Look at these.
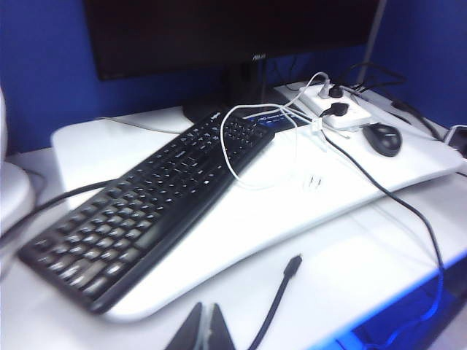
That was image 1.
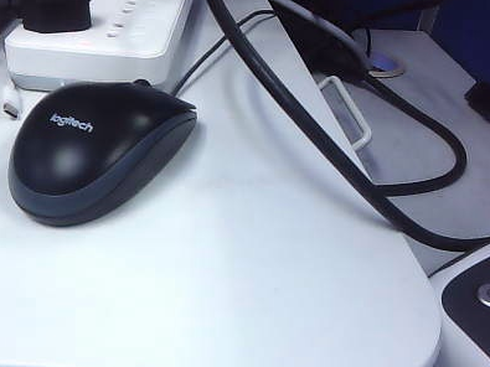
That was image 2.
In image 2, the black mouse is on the left.
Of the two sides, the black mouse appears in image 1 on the right.
